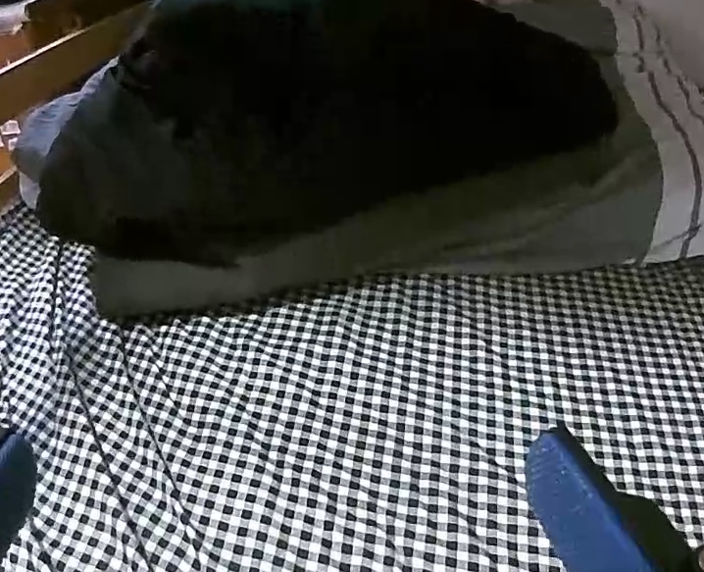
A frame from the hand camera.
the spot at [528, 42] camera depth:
699 millimeters
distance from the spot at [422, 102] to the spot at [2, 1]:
916 millimeters
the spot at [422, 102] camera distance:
641 millimeters
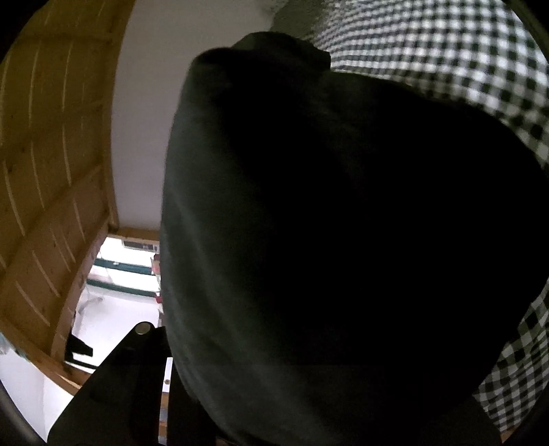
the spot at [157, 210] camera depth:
1375 millimeters
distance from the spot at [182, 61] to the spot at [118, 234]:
1265 millimeters
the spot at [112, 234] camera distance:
1217 millimeters
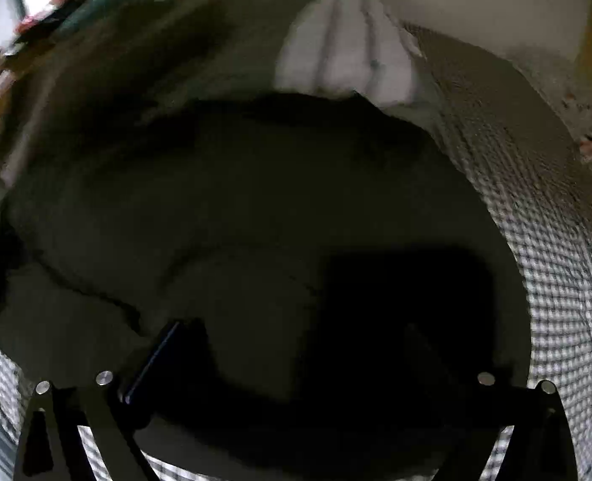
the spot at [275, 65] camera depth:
323 millimeters
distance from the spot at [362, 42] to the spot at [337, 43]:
44 millimeters
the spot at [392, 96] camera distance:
318 millimeters
